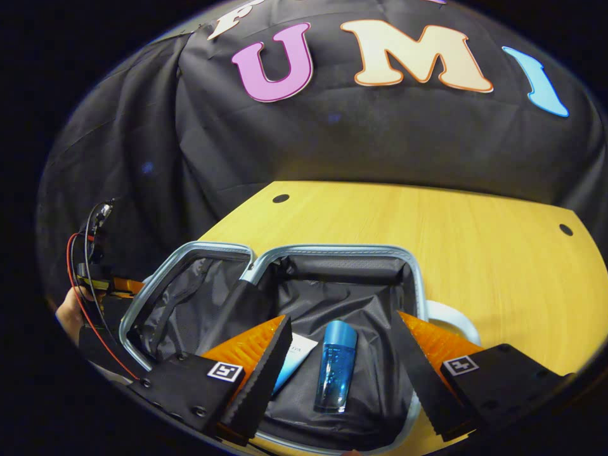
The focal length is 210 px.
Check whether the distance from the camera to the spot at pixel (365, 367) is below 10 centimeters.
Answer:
No
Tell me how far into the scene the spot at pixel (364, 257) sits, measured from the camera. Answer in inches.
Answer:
10.4 inches
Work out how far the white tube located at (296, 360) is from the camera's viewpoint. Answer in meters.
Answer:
0.205 meters
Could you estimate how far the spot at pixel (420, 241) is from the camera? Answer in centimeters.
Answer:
35.0 centimeters
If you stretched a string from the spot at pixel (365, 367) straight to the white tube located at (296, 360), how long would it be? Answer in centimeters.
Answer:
8.5 centimeters
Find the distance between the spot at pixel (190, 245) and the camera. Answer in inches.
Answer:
15.6 inches
